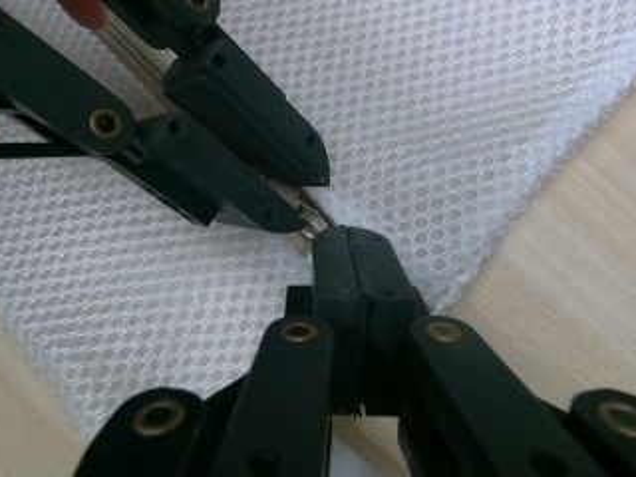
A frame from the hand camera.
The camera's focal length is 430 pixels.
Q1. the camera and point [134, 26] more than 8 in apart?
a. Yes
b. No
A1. b

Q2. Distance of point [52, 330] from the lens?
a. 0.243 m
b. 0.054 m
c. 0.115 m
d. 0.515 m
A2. c

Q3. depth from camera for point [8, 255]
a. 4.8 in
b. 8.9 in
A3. a

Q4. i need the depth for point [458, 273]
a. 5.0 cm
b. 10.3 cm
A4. b

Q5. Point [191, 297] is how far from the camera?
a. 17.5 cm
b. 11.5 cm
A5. b

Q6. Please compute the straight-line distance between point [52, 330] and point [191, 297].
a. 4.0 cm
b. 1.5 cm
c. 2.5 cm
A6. a

